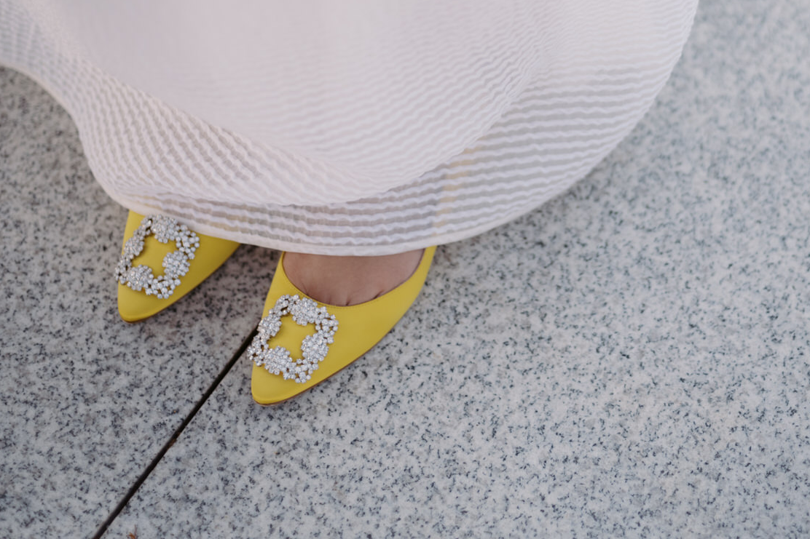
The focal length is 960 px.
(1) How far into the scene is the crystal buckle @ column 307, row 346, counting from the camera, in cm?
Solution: 56.4
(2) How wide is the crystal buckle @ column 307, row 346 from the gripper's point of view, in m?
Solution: 0.050
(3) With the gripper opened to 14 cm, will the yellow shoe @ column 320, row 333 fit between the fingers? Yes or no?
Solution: Yes
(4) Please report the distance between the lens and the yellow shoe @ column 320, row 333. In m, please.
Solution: 0.568
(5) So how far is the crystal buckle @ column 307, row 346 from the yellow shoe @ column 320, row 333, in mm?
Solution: 11
